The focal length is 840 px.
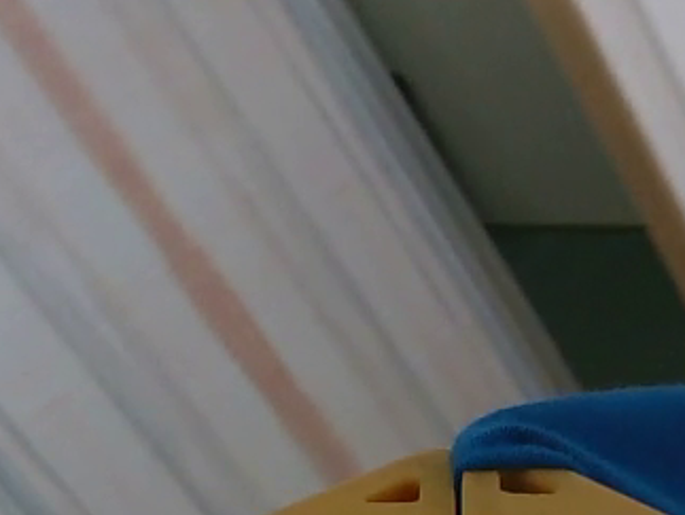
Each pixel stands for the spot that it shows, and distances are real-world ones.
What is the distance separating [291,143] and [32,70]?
0.24m

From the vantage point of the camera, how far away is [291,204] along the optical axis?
836mm

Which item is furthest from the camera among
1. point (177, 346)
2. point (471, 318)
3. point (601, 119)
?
point (471, 318)

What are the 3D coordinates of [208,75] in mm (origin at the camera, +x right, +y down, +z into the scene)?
(-124, -172, 796)

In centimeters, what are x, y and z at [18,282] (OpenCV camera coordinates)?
(-26.8, 1.9, 74.2)

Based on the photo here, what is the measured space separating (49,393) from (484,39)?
8.815 feet

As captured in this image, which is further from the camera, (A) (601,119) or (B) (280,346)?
(B) (280,346)

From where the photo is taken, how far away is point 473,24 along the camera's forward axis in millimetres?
3136

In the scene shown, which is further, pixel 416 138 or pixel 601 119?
pixel 416 138

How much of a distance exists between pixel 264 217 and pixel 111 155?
150 mm

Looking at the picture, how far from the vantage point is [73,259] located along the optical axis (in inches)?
29.89

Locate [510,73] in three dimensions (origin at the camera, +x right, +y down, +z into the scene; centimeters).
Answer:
(65.1, -72.0, 316.4)

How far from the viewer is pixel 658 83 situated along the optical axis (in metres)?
0.66

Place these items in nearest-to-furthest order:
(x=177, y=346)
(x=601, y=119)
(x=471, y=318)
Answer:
(x=601, y=119) < (x=177, y=346) < (x=471, y=318)

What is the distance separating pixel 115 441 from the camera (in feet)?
2.56

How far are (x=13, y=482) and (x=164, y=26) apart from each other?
1.348 ft

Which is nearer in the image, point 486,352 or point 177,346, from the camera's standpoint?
point 177,346

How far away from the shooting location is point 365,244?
0.87 metres

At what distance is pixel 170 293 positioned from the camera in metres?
0.80

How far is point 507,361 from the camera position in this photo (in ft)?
3.10

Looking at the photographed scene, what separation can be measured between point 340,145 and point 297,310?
0.560 ft

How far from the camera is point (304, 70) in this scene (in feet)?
2.73

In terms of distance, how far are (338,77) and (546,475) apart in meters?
0.79
